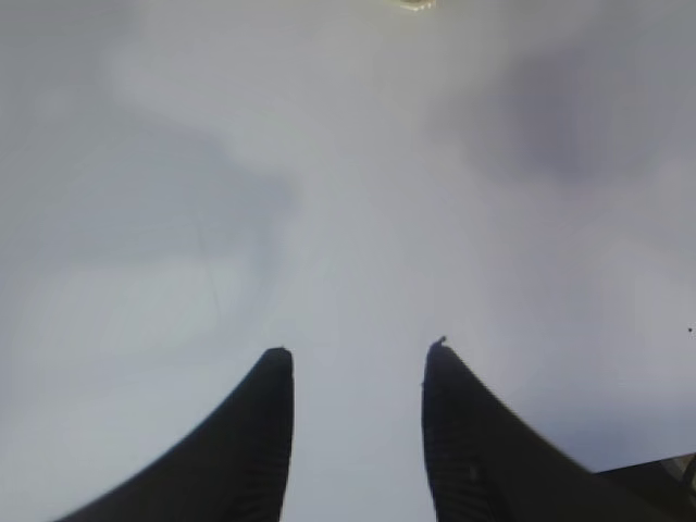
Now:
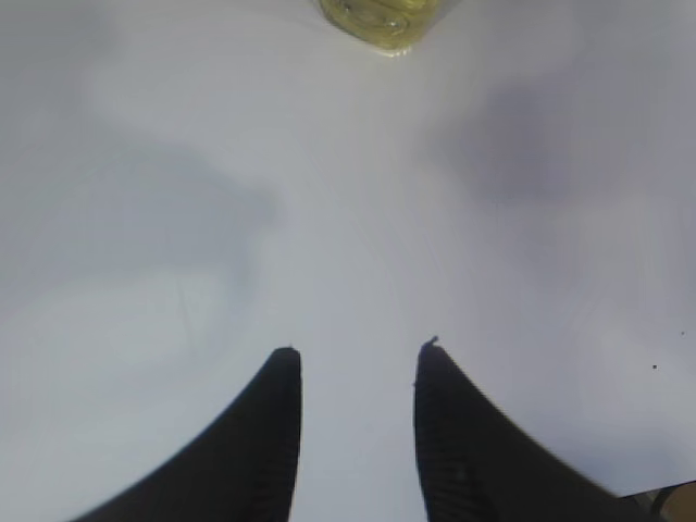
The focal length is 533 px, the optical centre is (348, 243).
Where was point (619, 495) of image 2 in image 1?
[647, 460]
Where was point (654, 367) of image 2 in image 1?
[689, 329]
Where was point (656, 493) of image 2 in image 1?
[685, 459]
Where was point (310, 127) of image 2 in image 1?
[332, 87]
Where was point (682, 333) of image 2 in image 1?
out of view
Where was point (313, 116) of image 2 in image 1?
[335, 76]
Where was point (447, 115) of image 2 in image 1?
[475, 71]
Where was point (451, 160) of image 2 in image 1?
[479, 118]
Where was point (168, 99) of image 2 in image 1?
[186, 61]
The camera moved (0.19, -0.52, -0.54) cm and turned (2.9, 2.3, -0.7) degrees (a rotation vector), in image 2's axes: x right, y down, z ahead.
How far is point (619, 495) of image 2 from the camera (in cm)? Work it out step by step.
Match in image 1: (647, 460)
Lens distortion: small
Without the rotation = (647, 460) rotated by (-2.9, -2.3, 0.7) degrees = (623, 491)
Disparity in x = 623 − 619 = 4 px, too small to triangulate
Depth ≈ 30.9 cm
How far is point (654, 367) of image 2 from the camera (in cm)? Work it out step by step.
Match in image 1: (689, 329)
Lens distortion: small
Without the rotation = (689, 329) rotated by (-2.9, -2.3, 0.7) degrees = (661, 358)
Disparity in y = 358 − 367 = -9 px, too small to triangulate
Depth ≈ 31.2 cm
